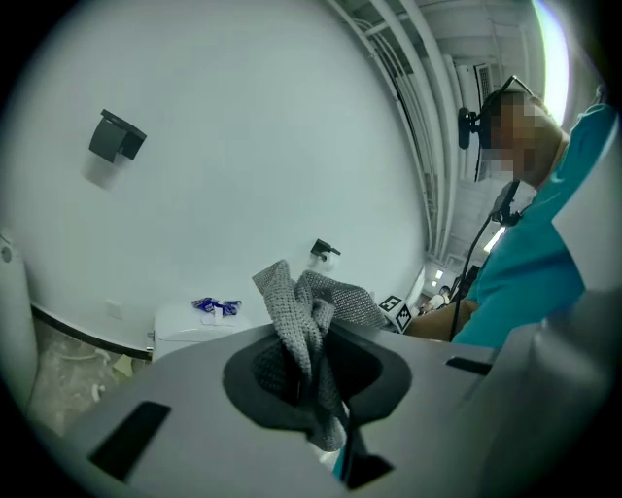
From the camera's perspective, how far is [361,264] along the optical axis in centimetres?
139.1

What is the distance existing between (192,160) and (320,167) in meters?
0.627

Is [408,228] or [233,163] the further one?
[408,228]

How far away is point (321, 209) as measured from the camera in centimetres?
88.0

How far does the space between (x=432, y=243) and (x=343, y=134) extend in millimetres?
3547

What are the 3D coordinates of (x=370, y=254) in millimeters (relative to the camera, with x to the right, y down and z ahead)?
(627, 78, 1449)

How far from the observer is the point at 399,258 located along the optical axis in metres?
2.065

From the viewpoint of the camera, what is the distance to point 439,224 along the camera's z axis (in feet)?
6.977

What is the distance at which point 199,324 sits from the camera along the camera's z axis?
383mm

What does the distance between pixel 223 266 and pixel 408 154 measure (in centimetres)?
204.3

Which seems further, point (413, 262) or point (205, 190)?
point (413, 262)

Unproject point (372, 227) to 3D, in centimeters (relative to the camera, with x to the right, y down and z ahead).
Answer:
(58.6, -18.5, 130.5)

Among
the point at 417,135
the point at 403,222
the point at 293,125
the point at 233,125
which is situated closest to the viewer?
the point at 233,125

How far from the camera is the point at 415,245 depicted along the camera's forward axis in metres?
2.399

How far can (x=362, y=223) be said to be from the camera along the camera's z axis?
3.876 feet

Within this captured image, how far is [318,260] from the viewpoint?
942 millimetres

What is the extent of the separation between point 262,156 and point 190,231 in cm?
44.9

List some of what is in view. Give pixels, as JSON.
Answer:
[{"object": "grey mesh cloth", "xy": [313, 304]}]
